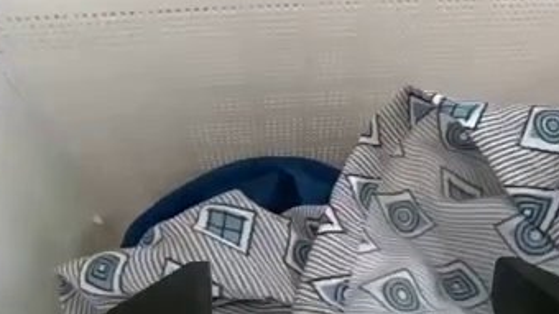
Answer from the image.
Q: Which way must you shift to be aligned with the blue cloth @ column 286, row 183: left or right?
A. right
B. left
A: B
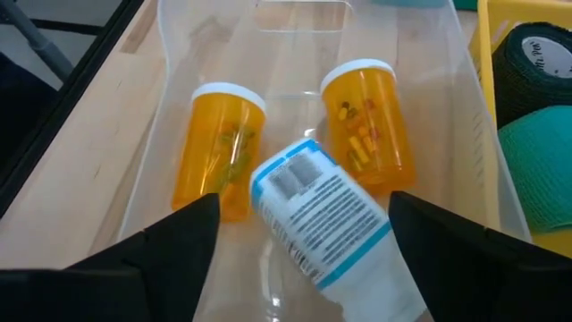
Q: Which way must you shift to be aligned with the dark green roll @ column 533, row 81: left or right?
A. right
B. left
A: A
